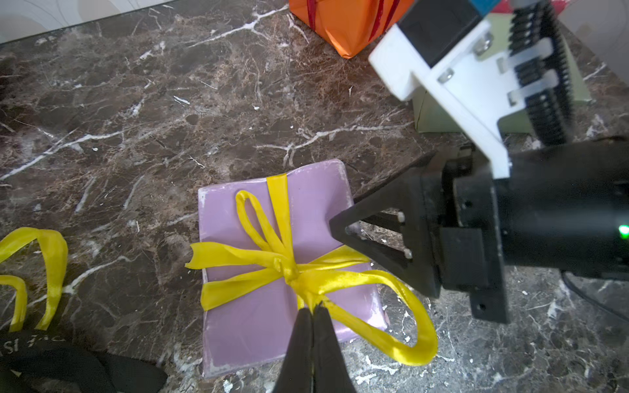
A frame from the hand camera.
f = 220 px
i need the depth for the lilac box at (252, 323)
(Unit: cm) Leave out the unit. 15.4
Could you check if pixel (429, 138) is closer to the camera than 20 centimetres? no
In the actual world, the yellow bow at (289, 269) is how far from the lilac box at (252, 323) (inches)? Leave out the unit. 1.7
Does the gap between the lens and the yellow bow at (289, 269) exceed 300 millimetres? no
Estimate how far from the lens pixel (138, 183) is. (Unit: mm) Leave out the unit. 265
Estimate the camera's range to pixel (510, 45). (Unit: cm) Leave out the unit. 10.3
